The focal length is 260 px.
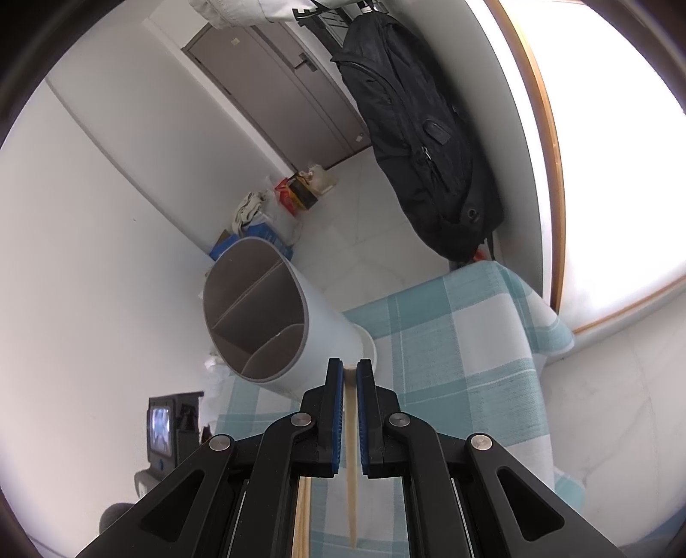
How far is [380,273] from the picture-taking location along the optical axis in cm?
103.8

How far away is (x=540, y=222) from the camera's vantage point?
0.739 feet

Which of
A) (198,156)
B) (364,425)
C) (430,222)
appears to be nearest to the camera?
(364,425)

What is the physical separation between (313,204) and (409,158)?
170.8 cm

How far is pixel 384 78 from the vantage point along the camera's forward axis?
0.238 metres

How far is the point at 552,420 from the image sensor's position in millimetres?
393

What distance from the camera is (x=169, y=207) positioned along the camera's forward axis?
3.794 feet

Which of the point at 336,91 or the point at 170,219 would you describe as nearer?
the point at 170,219

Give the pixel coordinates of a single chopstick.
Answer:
[351,471]

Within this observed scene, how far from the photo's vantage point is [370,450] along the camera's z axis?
0.067 m

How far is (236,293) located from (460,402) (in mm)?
243

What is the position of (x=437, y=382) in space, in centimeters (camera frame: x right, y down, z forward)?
(8.1, 8.0, 23.0)

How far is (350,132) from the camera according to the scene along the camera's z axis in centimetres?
207.7

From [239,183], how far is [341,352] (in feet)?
6.430

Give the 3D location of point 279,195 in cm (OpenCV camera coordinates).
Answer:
(-53.1, -75.1, 180.4)

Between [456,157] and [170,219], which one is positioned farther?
[170,219]

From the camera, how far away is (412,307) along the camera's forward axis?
0.989 ft

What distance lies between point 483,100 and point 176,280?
1.346m
